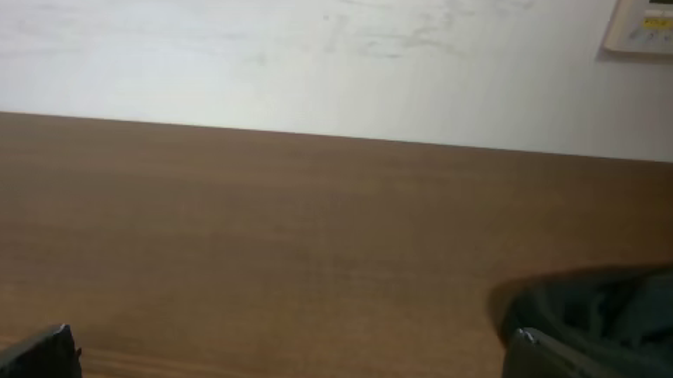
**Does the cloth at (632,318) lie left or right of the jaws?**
Right

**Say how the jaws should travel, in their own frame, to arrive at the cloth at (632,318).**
Right 245mm / down 152mm / forward 185mm

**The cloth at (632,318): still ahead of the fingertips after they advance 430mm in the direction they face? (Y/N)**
N

